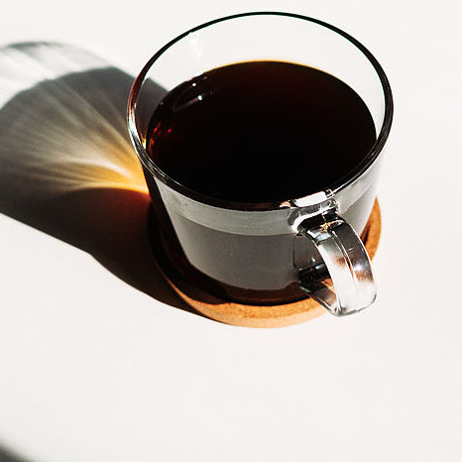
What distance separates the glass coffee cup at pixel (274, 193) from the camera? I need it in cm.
Maybe 46.7 centimeters.
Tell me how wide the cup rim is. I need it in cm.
About 9.1 centimeters.
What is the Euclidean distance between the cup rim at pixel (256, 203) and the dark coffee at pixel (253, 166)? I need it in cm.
They're about 4.2 centimeters apart.
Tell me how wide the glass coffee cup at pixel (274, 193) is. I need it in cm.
Something like 9.4 centimeters.
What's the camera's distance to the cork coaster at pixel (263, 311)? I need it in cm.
About 48.5 centimeters.
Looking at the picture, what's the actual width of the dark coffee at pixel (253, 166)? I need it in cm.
9.0 centimeters or so.
